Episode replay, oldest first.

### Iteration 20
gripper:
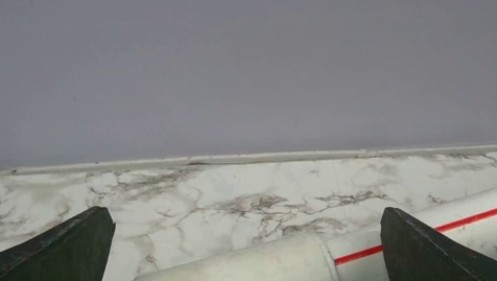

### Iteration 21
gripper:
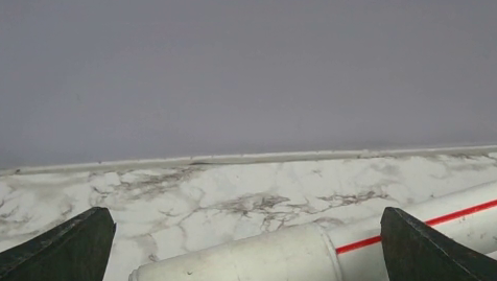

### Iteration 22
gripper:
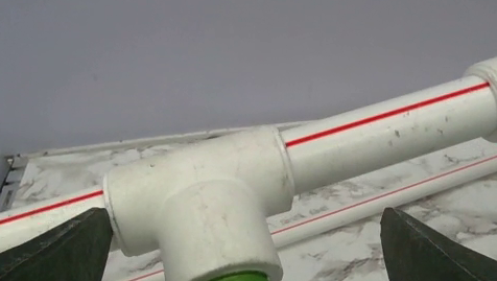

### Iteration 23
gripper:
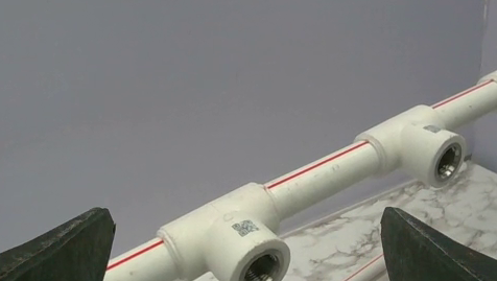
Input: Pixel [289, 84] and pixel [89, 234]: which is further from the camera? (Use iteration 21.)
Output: Farther: pixel [289, 84]
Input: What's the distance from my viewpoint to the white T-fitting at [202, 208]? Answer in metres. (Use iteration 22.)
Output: Maybe 0.151 metres.
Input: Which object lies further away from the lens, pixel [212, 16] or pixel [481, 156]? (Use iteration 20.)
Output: Pixel [481, 156] is further.
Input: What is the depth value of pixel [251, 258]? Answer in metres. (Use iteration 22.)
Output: Approximately 0.139 metres.
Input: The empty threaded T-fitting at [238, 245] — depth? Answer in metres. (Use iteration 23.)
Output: It's about 0.228 metres away.
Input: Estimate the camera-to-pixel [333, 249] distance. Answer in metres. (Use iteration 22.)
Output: 0.558 metres or so.
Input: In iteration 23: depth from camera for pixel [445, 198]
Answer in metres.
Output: 0.868 metres or so.
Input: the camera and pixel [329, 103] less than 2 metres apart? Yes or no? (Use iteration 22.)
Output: Yes.
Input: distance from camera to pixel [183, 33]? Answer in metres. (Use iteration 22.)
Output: Close to 0.597 metres.
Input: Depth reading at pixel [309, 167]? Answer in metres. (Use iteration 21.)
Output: 0.683 metres from the camera.
